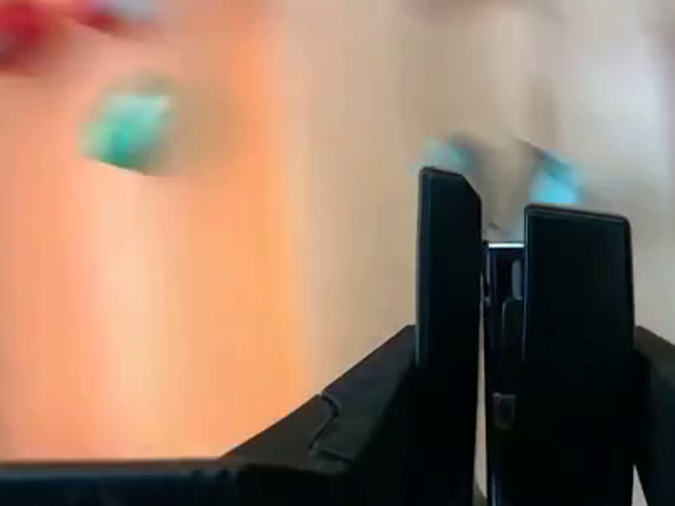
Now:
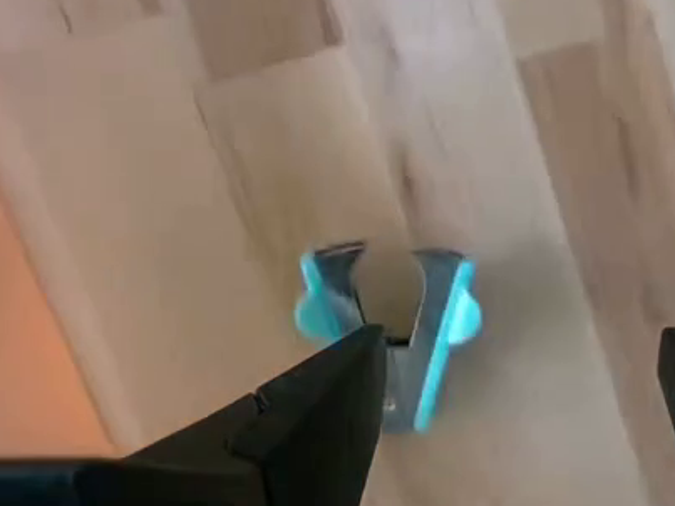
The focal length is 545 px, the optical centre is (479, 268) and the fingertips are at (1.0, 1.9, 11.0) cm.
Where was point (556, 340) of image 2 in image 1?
[647, 261]
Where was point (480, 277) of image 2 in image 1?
[585, 196]
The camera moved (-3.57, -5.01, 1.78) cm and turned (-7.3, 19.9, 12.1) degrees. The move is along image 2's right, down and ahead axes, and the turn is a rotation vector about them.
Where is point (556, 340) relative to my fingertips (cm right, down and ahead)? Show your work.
In image 1: (647, 261)
Lens distortion: small
Without the rotation = (647, 261) rotated by (7.3, -19.9, -12.1) degrees = (442, 178)
Parallax in y = 178 − 340 = -162 px
Pixels from centre = 178 − 268 = -90 px
Depth = (focal length × move down − pixels from centre × move ahead) ÷ parallax = (545 × (-5.01) − (-90) × 1.78) ÷ (-162) = (-2730.45 − (-160.2)) ÷ (-162) = -2570.25 ÷ (-162) = 15.9 cm
Right of the camera = (x − centre x) × depth ÷ focal length = (556 − 479) × 15.9 ÷ 545 = 2.2 cm
Down from the camera = (y − centre y) × depth ÷ focal length = (340 − 268) × 15.9 ÷ 545 = 2.1 cm
From the fingertips = (right, down, depth) − fingertips = (2.2, 2.1, 15.9) − (1.0, 1.9, 11.0) = (1.2, 0.2, 4.9) cm
Would closing now pinch that exact spot? no
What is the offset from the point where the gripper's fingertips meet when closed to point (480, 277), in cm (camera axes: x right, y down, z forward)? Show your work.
In image 1: (585, 196)
Lens distortion: small
Without the rotation = (585, 196) rotated by (7.3, -19.9, -12.1) degrees = (370, 123)
Parallax in y = 123 − 277 = -154 px
Pixels from centre = 123 − 268 = -145 px
Depth = (focal length × move down − pixels from centre × move ahead) ÷ parallax = (545 × (-5.01) − (-145) × 1.78) ÷ (-154) = (-2730.45 − (-258.1)) ÷ (-154) = -2472.35 ÷ (-154) = 16.1 cm
Right of the camera = (x − centre x) × depth ÷ focal length = (480 − 479) × 16.1 ÷ 545 = 0.0 cm
Down from the camera = (y − centre y) × depth ÷ focal length = (277 − 268) × 16.1 ÷ 545 = 0.3 cm
From the fingertips = (right, down, depth) − fingertips = (0.0, 0.3, 16.1) − (1.0, 1.9, 11.0) = (-1.0, -1.6, 5.1) cm
Would closing now pinch that exact spot? no
